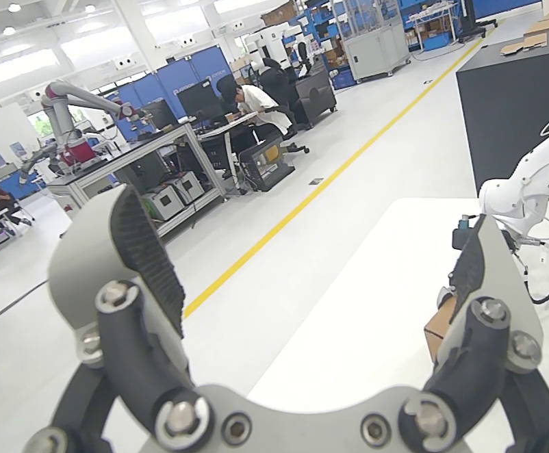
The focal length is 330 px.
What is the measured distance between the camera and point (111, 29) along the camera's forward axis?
669.5 centimetres

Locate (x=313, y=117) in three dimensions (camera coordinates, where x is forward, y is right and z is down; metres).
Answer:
(4.497, 0.541, -1.540)

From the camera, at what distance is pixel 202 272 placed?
2.54 meters

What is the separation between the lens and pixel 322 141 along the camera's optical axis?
3888 mm

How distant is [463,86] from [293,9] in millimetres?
6079

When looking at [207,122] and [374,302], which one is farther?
[207,122]

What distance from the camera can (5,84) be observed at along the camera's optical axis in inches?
251.77

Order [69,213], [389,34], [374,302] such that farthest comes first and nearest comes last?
[389,34] > [69,213] > [374,302]

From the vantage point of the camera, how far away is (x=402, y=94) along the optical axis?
13.757 feet

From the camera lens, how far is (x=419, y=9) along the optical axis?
466.1cm

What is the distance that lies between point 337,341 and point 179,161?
131.94 inches

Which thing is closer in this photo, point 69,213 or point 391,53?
point 69,213

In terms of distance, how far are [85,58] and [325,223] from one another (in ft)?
22.97

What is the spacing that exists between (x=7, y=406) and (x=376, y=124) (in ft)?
13.02

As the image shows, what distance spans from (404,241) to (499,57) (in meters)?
0.82

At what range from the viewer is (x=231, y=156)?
3371 mm

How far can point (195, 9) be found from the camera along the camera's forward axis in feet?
21.52

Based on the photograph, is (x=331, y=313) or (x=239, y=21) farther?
(x=239, y=21)

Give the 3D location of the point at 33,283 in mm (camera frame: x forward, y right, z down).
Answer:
(3908, -2706, 640)

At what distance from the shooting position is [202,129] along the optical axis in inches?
132.77

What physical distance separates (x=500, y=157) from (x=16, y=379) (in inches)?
126.97

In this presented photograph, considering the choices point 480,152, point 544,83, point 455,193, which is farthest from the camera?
point 455,193

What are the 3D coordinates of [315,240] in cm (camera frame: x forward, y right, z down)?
(222.0, 28.2, 9.5)
